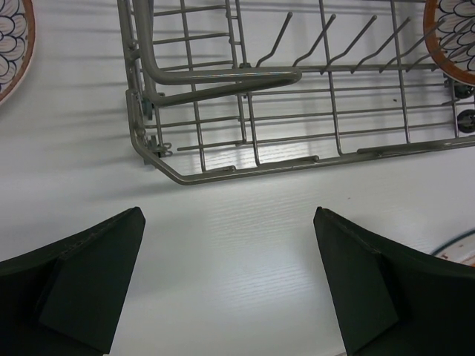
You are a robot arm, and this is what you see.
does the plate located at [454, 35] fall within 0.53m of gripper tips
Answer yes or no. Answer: yes
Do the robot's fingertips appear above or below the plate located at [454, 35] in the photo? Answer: below
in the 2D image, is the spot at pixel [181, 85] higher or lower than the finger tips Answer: higher
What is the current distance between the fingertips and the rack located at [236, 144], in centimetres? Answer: 20.5cm
